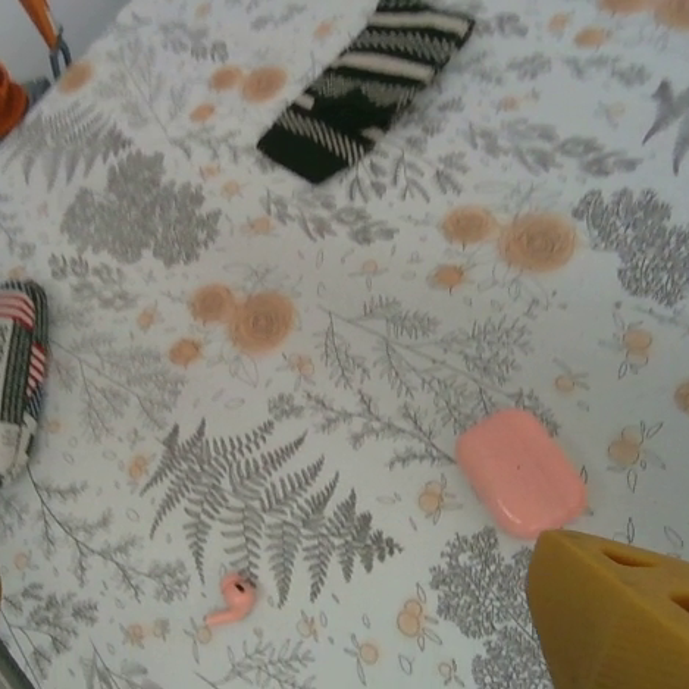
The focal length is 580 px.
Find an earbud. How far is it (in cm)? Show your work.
Pixel: (237, 591)
Endpoints: (225, 624), (243, 579)
Size in the image = sqrt((243 - 225)^2 + (624 - 579)^2) = 48 px
Physical size: about 2.7 cm
Distance from the camera = focal length * physical size / size in the image = 580 * 2.7 / 48 = 32.6 cm
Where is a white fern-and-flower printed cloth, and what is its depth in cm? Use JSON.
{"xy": [279, 348], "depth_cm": 36.8}
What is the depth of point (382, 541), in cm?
30.0
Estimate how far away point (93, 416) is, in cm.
39.7
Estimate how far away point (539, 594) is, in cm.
9.2
